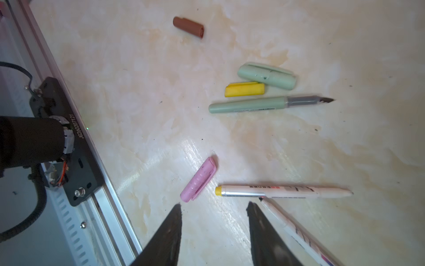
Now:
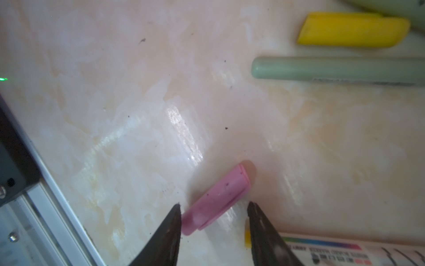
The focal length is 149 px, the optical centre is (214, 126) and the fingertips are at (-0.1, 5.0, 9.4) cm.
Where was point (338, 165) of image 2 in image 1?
[258, 151]
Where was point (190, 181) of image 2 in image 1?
[186, 171]
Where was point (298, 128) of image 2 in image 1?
[236, 135]
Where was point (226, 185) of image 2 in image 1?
[202, 168]
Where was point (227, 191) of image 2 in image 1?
[203, 171]
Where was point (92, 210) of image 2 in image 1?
[132, 199]
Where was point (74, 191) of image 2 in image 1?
[122, 188]
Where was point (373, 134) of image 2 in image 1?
[270, 133]
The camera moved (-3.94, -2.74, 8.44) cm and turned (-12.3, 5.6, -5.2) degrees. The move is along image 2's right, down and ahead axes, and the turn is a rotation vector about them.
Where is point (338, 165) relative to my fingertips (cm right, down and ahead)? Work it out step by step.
In image 1: (258, 151)
Lens distortion: small
With the camera's turn undone = (258, 151) rotated by (12.3, -5.6, 5.2) degrees = (241, 122)
Disparity in x = 241 - 338 = -97 px
Pixels from centre = 241 - 214 = 27 px
Depth = (focal length * move right - pixels from centre * move ahead) / disparity = (149 * (-3.94) - 27 * 8.44) / (-97) = (-587.06 - 227.88) / (-97) = -814.94 / (-97) = 8.4 cm
Right of the camera ≈ 7.0 cm
Down from the camera ≈ 2.0 cm
Offset = (right, down, depth) - fingertips = (7.0, 2.0, 8.4) - (-0.1, 5.0, 9.4) = (7.1, -3.0, -1.0) cm
If I closed now, would that point be between the fingertips? no
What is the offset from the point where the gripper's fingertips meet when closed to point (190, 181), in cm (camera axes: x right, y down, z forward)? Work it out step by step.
In image 1: (186, 171)
Lens distortion: small
With the camera's turn undone = (186, 171) rotated by (12.3, -5.6, 5.2) degrees = (169, 135)
Disparity in y = 135 - 181 = -46 px
Pixels from centre = 135 - 126 = 9 px
Depth = (focal length * move down - pixels from centre * move ahead) / disparity = (149 * (-2.74) - 9 * 8.44) / (-46) = (-408.26 - 75.96) / (-46) = -484.22 / (-46) = 10.5 cm
Right of the camera ≈ -1.7 cm
Down from the camera ≈ 3.6 cm
Offset = (right, down, depth) - fingertips = (-1.7, 3.6, 10.5) - (-0.1, 5.0, 9.4) = (-1.6, -1.4, 1.1) cm
If I closed now, would that point be between the fingertips? no
